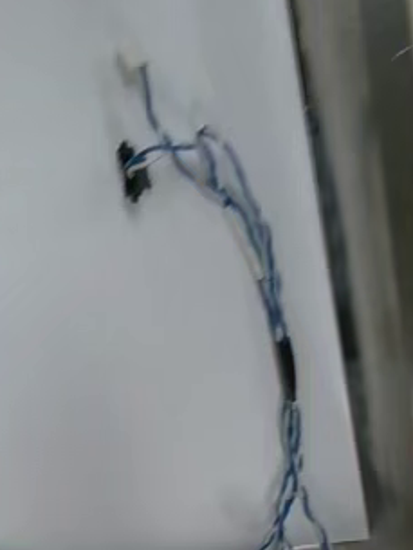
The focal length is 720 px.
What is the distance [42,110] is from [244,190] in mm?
57

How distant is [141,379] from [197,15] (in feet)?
0.332

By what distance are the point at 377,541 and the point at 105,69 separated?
0.534ft

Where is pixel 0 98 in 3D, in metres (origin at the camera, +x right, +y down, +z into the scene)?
(-0.053, -0.045, 0.199)

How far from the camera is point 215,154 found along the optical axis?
20.4cm

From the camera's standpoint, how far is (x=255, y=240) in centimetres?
20.9

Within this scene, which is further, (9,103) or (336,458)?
(336,458)

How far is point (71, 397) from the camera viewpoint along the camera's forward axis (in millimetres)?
215

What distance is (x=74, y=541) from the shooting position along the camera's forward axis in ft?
0.734

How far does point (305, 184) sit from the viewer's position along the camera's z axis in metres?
0.207

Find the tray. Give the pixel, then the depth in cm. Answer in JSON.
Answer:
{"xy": [399, 348], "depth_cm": 18.9}

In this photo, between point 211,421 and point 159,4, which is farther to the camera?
point 211,421

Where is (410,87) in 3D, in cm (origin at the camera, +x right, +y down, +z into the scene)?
(4.9, -4.4, 17.4)

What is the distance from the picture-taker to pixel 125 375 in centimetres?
21.4

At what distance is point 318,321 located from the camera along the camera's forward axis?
21.5 centimetres

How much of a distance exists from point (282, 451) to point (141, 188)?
0.091 m

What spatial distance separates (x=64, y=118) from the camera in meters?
0.200
